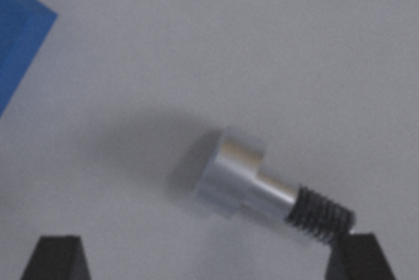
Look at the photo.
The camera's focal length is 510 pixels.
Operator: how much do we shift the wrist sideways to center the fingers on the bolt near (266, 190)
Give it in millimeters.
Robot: right 20 millimeters
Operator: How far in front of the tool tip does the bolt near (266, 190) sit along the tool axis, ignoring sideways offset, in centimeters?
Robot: about 3.7 centimeters
